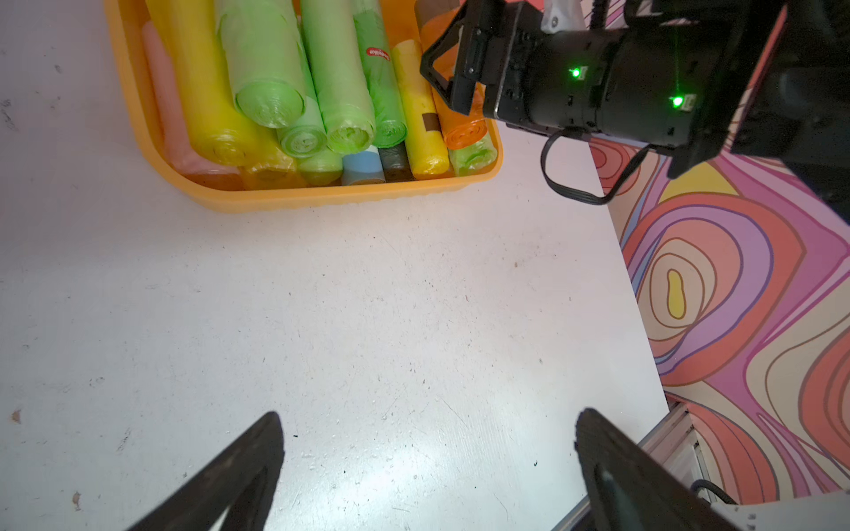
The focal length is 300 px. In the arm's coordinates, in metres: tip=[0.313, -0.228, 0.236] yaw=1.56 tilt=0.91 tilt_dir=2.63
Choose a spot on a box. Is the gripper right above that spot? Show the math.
Box: at (322, 197)
Spot straight below the gripper: (303, 384)
Gap right in the image ≈ -0.013 m (as if seen from straight overhead; perspective puts the point's pixel right of the landing spot)
Gap up in the image ≈ 0.143 m
Image right, in the arm's axes = (cos(yaw), sin(yaw)) = (cos(1.56), sin(1.56)) = (0.011, 1.000)
Image up, in the arm's axes = (-sin(yaw), cos(yaw)) = (-1.000, 0.011)
Move = gap right × image right + gap up × image up = -0.013 × (0.011, 1.000) + 0.143 × (-1.000, 0.011) = (-0.143, -0.011) m
Goal = tip + move = (0.313, -0.228) + (-0.143, -0.011) = (0.170, -0.239) m
Length of the move = √((-0.143)² + (-0.011)²) = 0.143 m
Lined up (within 0.02 m)? 0.143 ≥ 0.02, so no
